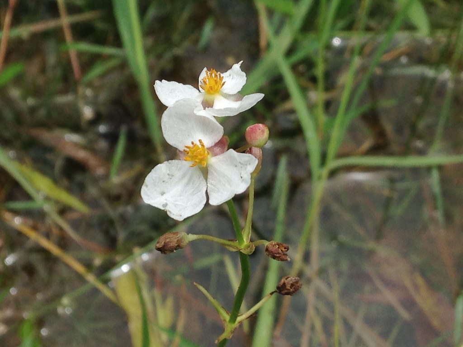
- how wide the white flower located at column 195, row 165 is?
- 2.7 cm
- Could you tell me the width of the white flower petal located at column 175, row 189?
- 1.5 cm
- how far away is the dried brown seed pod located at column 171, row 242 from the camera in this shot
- 14.1 cm
